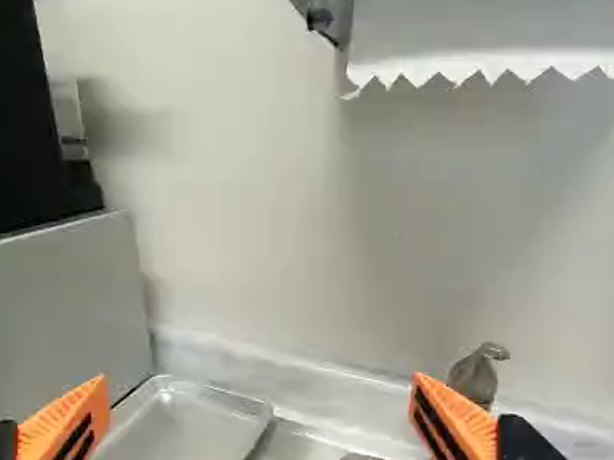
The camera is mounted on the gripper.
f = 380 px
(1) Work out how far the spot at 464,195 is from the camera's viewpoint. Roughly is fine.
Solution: Roughly 49 cm.
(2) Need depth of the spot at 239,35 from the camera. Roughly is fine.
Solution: Roughly 53 cm.
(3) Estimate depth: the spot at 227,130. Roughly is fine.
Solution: Roughly 55 cm.
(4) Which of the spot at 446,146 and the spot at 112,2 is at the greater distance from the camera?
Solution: The spot at 112,2.
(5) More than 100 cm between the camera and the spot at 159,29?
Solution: No.
